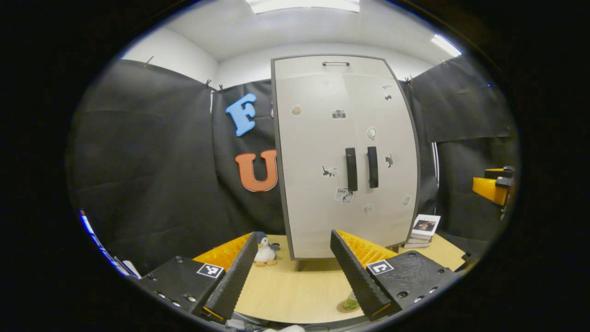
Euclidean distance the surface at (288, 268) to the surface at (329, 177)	0.553 m
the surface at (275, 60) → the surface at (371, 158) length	0.571 m
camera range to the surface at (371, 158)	0.406 m
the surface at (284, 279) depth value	0.477 m
